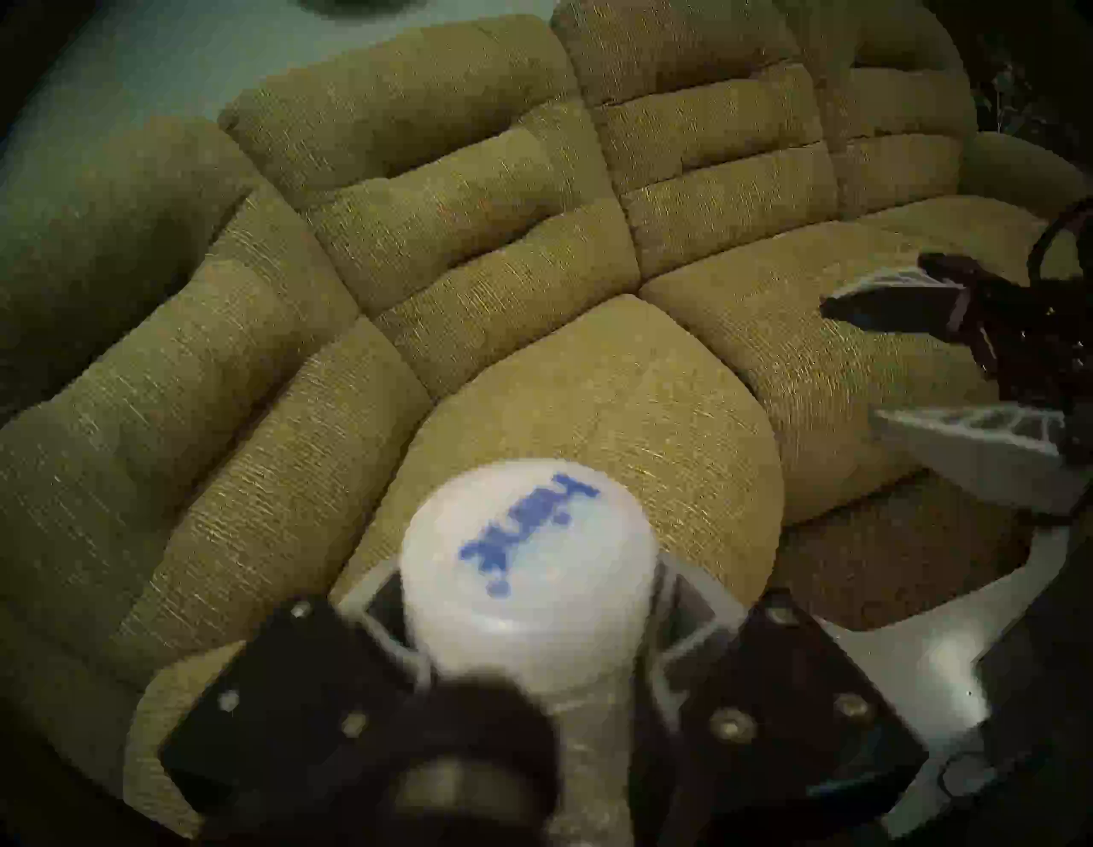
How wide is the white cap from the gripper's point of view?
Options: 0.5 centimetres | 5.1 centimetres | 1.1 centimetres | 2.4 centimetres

5.1 centimetres

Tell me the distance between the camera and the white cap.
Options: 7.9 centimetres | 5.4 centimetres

7.9 centimetres

